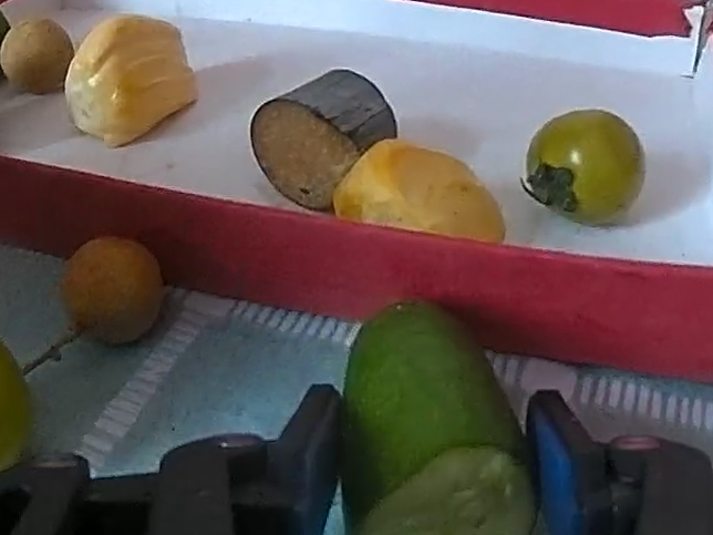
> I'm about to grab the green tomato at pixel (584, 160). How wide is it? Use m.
~0.034 m
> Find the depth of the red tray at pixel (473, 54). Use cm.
~34.5 cm
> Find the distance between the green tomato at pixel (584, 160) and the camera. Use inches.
~9.0 in
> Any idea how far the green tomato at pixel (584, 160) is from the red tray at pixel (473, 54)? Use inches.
~5.1 in
